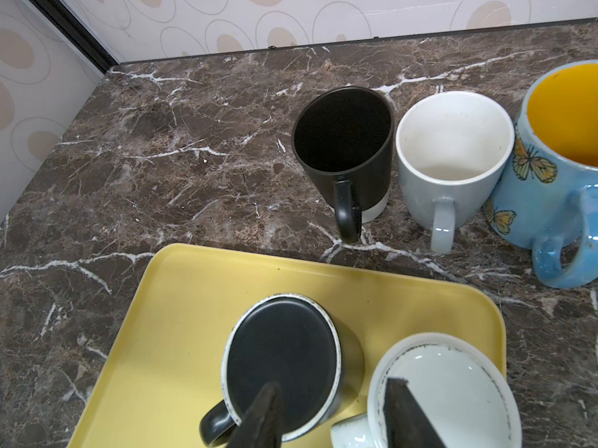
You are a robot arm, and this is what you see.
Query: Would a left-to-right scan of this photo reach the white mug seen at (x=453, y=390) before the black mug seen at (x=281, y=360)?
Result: no
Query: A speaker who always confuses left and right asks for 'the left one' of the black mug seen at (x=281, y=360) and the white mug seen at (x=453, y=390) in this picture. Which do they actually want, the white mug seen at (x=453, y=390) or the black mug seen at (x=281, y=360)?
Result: the white mug
